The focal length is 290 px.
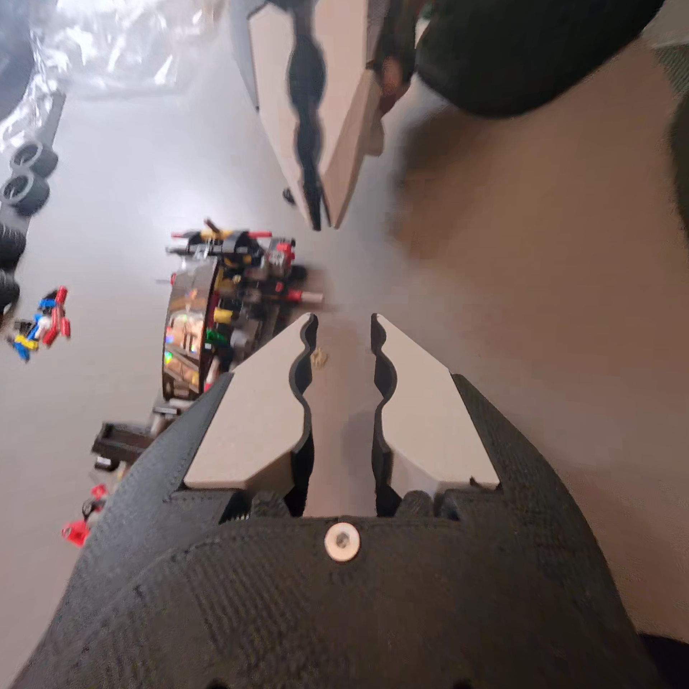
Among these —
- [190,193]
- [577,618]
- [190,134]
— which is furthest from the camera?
[190,134]

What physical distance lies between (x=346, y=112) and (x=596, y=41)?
229 mm

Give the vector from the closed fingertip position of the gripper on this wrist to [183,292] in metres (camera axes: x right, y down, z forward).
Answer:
(-0.091, -0.015, 0.011)

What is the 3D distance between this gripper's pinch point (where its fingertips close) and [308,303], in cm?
6.6

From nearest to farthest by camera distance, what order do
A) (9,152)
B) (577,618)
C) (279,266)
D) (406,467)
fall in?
(577,618) → (406,467) → (279,266) → (9,152)

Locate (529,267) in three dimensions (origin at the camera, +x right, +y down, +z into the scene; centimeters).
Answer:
(12.1, -5.0, 18.8)

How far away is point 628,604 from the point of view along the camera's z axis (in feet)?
0.443

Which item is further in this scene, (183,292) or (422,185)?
(422,185)

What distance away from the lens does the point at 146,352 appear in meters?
0.225

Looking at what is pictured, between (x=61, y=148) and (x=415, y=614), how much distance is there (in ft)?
1.636

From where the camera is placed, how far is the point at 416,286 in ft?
0.653

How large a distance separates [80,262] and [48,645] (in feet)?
1.055

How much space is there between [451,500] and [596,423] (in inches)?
5.90

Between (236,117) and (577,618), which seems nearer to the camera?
(577,618)

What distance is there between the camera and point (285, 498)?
0.574ft

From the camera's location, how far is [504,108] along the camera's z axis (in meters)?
0.219

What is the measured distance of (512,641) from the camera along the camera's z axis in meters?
0.040

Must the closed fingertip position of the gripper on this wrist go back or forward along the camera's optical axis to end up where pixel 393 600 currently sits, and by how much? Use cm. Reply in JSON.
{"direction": "back", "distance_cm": 10.9}

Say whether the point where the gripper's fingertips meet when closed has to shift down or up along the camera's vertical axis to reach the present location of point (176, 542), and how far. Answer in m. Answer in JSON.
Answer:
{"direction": "down", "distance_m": 0.051}

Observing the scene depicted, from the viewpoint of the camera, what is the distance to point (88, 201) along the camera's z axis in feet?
0.942

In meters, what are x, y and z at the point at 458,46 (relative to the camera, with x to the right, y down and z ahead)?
(0.090, -0.235, 0.228)

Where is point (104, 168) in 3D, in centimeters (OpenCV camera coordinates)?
(-24.7, -18.0, 29.7)

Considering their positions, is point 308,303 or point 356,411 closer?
point 356,411

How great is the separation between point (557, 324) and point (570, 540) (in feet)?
0.515

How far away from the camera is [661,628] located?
0.429ft

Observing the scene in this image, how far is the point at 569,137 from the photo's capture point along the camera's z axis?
0.209 metres

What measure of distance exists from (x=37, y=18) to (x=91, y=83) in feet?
0.373
